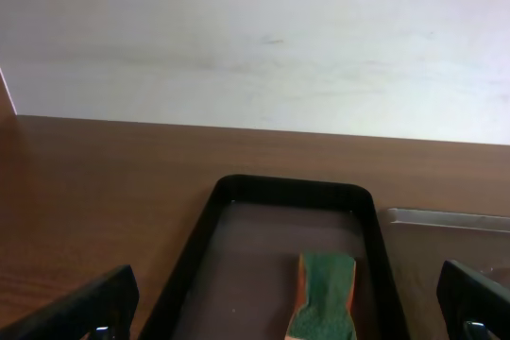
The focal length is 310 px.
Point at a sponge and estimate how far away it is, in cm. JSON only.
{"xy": [321, 320], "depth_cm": 23.7}
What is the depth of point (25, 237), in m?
0.33
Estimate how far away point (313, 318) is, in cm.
23.9
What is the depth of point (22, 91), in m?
0.61
